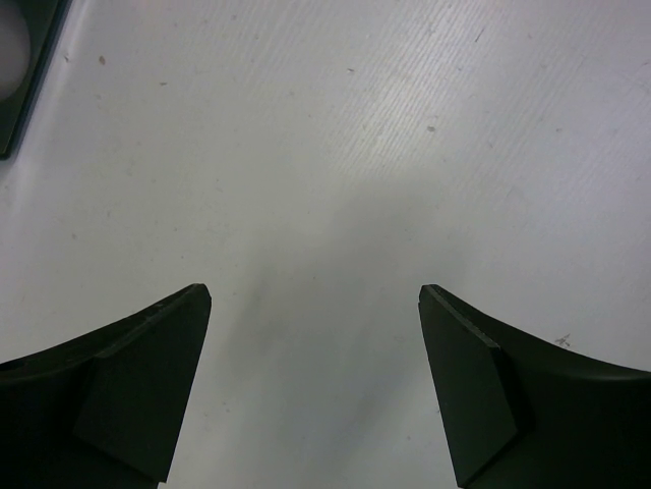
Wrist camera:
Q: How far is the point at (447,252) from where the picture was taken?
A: 26.1 centimeters
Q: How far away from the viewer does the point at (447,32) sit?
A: 23.9 centimeters
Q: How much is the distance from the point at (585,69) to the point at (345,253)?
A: 18.5 centimeters
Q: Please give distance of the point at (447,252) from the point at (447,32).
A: 13.7 centimeters
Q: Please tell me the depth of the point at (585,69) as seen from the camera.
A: 23.5 centimeters
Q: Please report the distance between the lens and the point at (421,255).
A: 26.3 centimeters
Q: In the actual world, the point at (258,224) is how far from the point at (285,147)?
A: 5.6 centimeters
